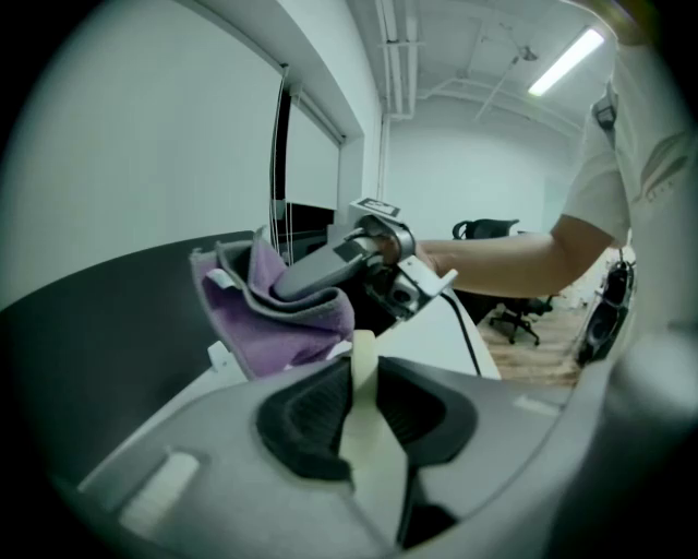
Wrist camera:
Looking at the spot at (399, 139) and the drink container at (363, 383), the camera sits closer to the drink container at (363, 383).
The range from the camera to the cloth at (272, 317) is 10.4 cm.
Measured from the camera, the closer of the spot at (369, 230) and the spot at (309, 170) is the spot at (369, 230).
The distance between the lens and the spot at (216, 222) is 38.3 cm.
